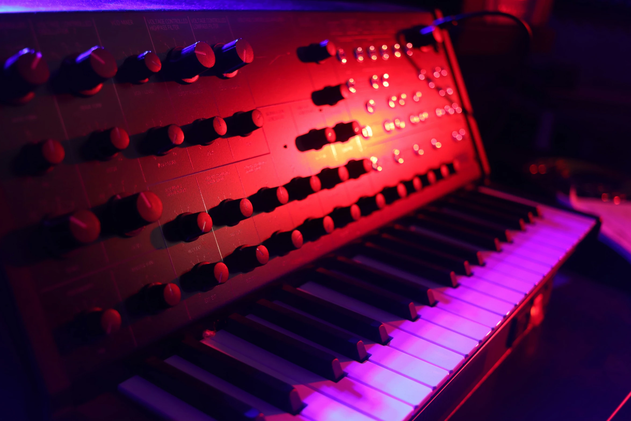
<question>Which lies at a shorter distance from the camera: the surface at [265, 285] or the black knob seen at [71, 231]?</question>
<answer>the black knob seen at [71, 231]</answer>
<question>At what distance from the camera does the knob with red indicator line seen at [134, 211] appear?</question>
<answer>approximately 31.2 centimetres</answer>
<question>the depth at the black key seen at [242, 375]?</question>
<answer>approximately 32.1 centimetres</answer>
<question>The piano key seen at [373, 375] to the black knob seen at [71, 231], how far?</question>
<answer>approximately 19.3 centimetres</answer>
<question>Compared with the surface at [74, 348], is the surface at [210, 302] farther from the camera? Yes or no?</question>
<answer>yes</answer>
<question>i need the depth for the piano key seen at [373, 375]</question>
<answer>approximately 33.8 centimetres</answer>
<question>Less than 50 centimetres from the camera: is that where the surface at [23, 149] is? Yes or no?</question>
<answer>yes</answer>
